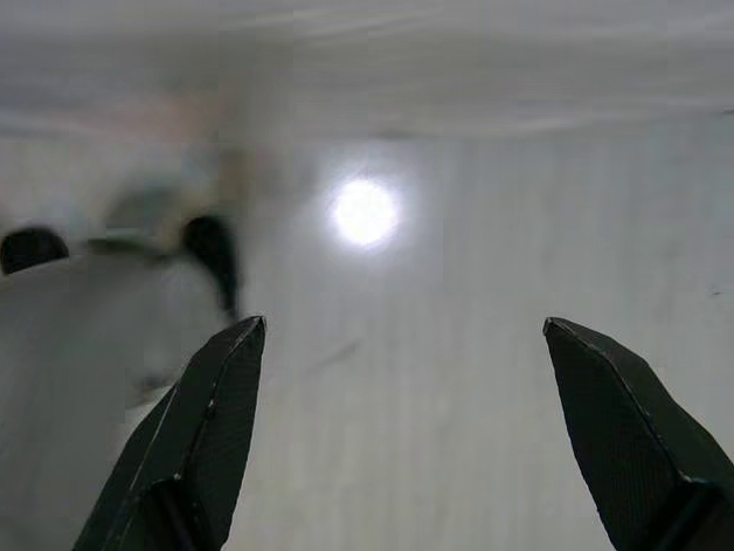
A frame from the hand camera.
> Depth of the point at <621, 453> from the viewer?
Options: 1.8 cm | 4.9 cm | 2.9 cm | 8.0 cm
8.0 cm
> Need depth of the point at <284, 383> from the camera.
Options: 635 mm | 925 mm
635 mm
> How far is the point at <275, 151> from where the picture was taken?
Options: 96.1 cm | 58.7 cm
58.7 cm
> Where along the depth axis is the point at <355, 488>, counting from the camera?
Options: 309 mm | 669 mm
669 mm
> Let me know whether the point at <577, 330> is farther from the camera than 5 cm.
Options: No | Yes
Yes
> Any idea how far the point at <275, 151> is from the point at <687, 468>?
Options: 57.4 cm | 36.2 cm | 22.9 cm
57.4 cm
